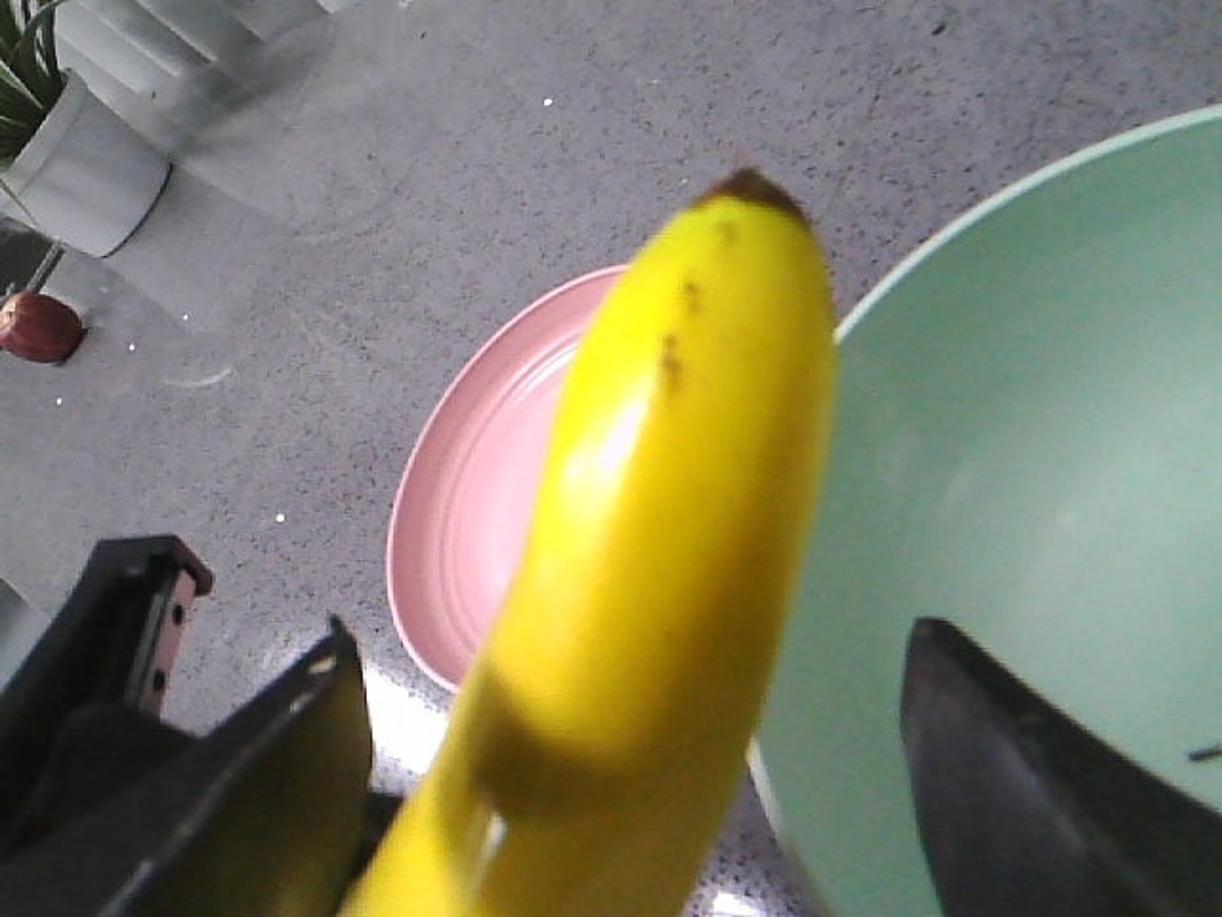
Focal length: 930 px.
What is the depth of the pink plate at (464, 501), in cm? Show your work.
Actual size ≈ 17.3 cm
Edges: (411, 654), (539, 300)
Apparent size = √((539 - 411)² + (654 - 300)²) = 376 px
Depth = focal length · actual size / apparent size = 930 · 17.3 / 376 = 42.8 cm
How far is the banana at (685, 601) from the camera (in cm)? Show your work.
Actual size ≈ 3.1 cm
Edges: (528, 535), (778, 641)
Apparent size = √((778 - 528)² + (641 - 535)²) = 272 px
Depth = focal length · actual size / apparent size = 930 · 3.1 / 272 = 10.6 cm
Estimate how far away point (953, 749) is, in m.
0.091
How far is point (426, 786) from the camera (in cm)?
11.4
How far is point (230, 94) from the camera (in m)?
1.129
